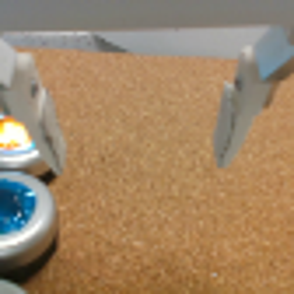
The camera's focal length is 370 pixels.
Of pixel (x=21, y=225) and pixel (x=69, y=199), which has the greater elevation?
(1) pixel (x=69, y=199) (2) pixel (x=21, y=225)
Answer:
(2)
